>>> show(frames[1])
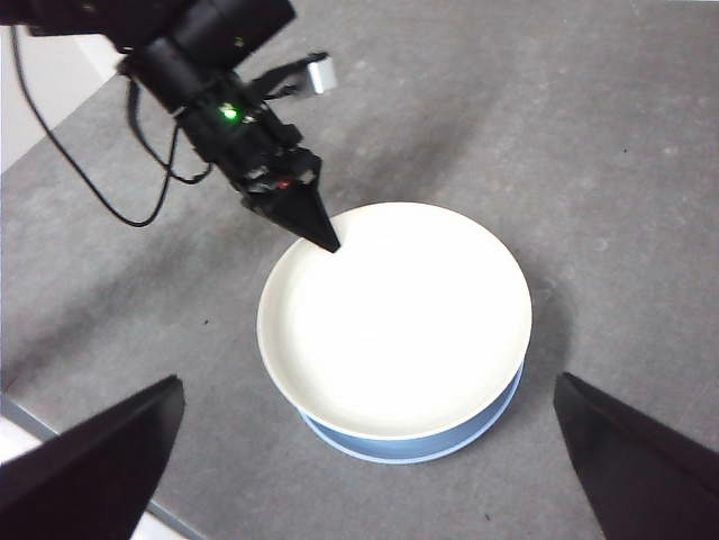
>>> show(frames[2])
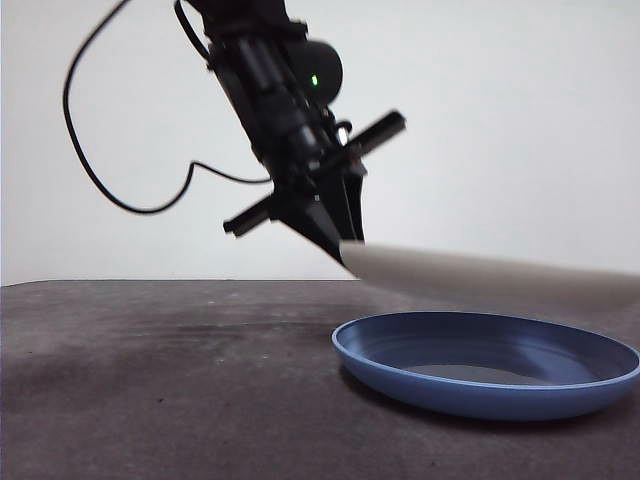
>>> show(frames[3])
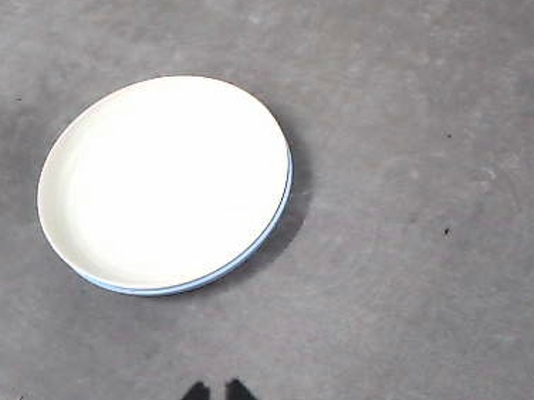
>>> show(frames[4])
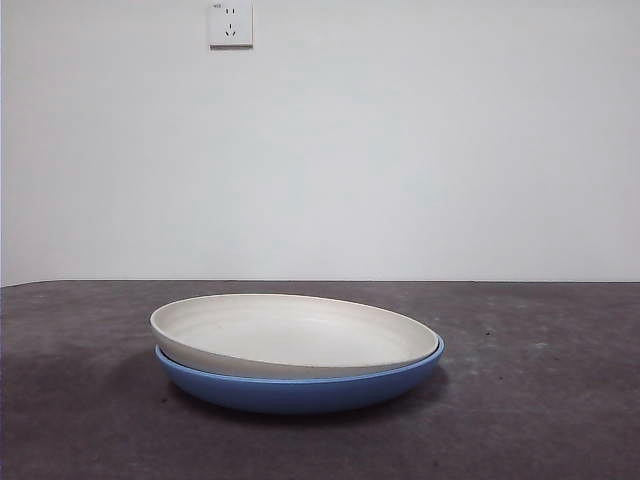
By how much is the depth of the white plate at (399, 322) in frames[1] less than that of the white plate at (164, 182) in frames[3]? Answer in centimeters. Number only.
13.4

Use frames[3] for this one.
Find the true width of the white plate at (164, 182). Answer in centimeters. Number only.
19.9

